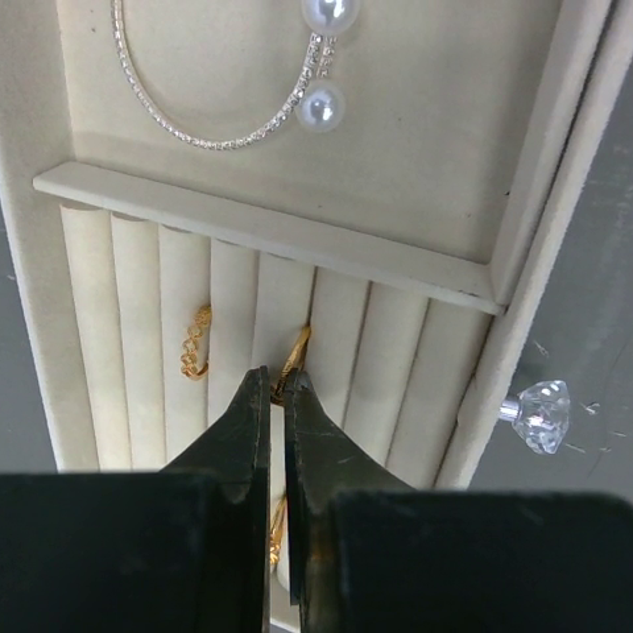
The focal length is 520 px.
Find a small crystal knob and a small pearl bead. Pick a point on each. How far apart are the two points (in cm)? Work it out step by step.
Small crystal knob: at (538, 412), depth ≈ 12.5 cm
Small pearl bead: at (321, 108), depth ≈ 11.6 cm
Offset in the image plane ≈ 8.9 cm
Depth offset = 12.5 - 11.6 = 0.9 cm
Total distance = √(offset in the image plane² + depth offset²) = √(8.9² + 0.9²) = 8.9 cm
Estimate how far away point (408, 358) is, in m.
0.13
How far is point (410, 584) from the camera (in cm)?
3.0
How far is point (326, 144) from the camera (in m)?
0.12
